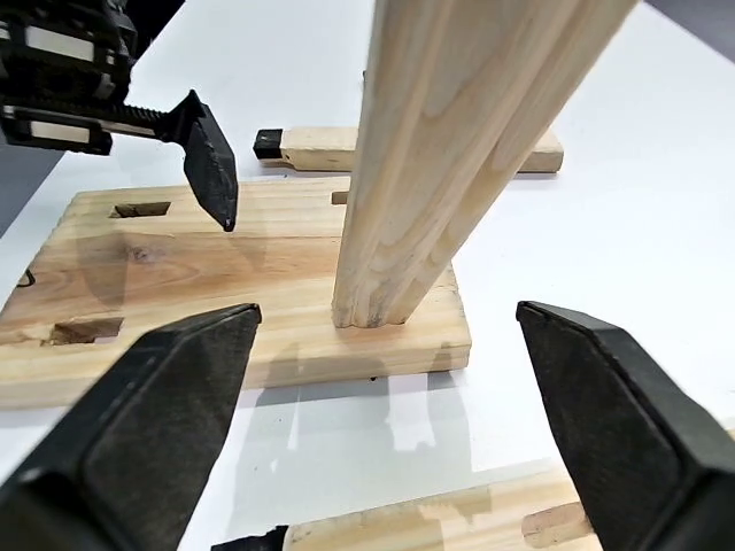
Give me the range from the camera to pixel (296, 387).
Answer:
Approximately 18.3 centimetres
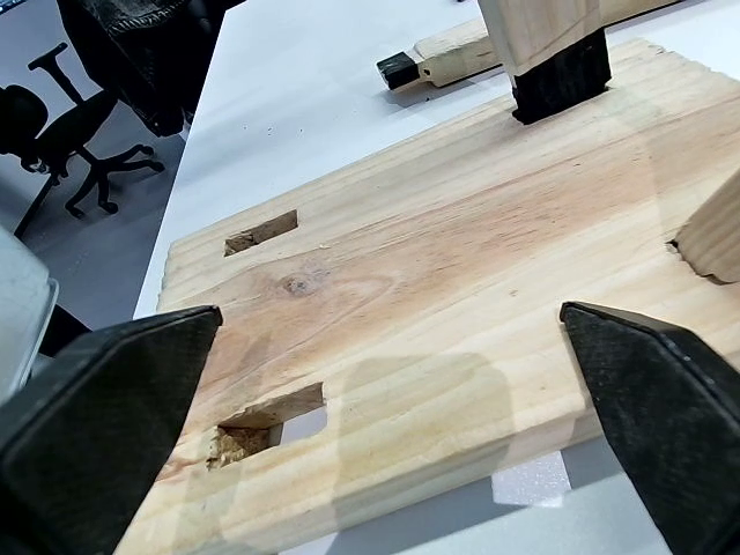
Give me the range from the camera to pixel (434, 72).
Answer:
Approximately 24.7 centimetres
